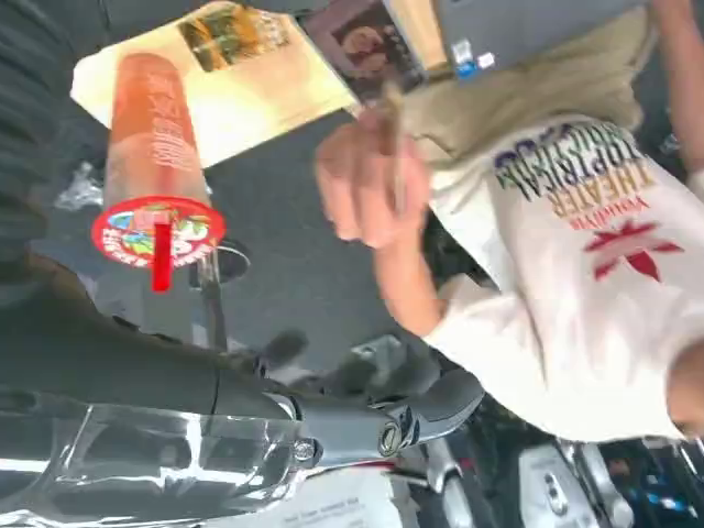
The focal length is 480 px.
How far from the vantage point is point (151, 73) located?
0.42 meters

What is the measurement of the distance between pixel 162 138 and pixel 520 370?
0.54m

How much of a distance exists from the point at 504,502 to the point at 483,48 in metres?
1.58

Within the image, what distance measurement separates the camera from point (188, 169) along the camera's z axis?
374 mm

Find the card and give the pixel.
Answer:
(393, 142)

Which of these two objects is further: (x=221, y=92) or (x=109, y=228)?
(x=221, y=92)

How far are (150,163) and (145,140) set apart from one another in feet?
0.08

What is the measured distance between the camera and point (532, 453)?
1644 millimetres

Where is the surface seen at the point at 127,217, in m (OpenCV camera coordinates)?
(-0.159, -0.033, 0.341)

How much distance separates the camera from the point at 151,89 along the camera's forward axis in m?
0.41

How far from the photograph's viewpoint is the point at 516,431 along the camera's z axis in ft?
5.78

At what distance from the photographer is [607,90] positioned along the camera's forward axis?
0.80 meters

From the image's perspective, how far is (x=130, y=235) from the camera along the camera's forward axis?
359 millimetres

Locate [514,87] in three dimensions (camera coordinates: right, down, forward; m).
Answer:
(0.271, -0.294, 0.784)

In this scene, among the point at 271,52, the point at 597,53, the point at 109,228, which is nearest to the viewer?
the point at 109,228

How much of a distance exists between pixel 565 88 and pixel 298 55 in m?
0.53

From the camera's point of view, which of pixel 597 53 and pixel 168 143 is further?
pixel 597 53

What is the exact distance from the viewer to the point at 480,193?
2.817 ft
